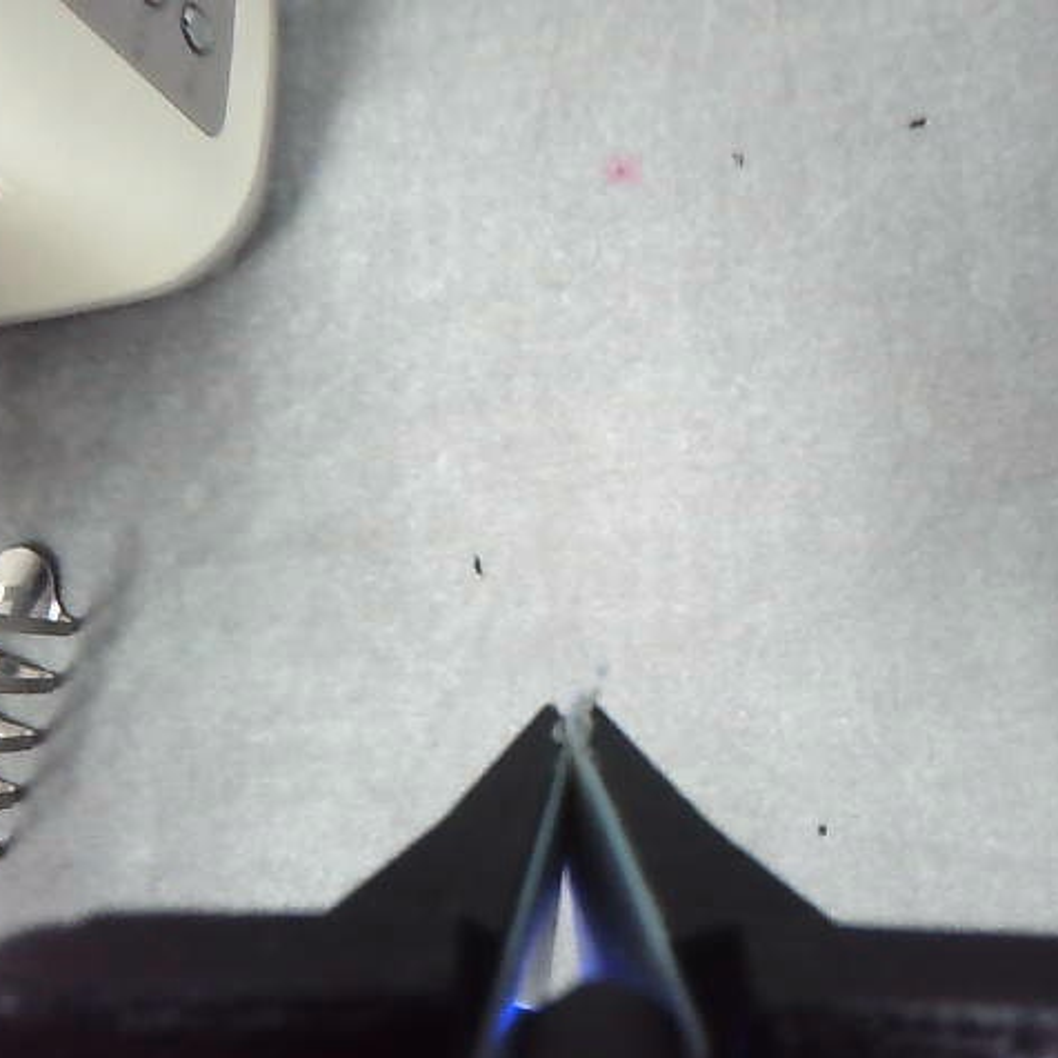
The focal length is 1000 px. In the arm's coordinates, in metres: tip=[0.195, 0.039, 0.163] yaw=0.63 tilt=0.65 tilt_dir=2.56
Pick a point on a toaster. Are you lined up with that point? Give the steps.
Toaster: pixel (38, 158)
Going straight down, the gripper lands at: (721, 745)
Gap right in the image ~ -0.158 m
Gap up in the image ~ 0.141 m
Image right, in the arm's axes = (cos(yaw), sin(yaw)) = (cos(0.63), sin(0.63)) = (0.808, 0.589)
Image up, in the arm's axes = (-sin(yaw), cos(yaw)) = (-0.589, 0.808)
Move = gap right * image right + gap up * image up = -0.158 * (0.808, 0.589) + 0.141 * (-0.589, 0.808) = (-0.211, 0.021) m
Goal = tip + move = (0.195, 0.039) + (-0.211, 0.021) = (-0.016, 0.060) m
Length of the move = sqrt((-0.211)**2 + 0.021**2) = 0.212 m
Lined up (within 0.02 m)? 0.212 >= 0.02, so no
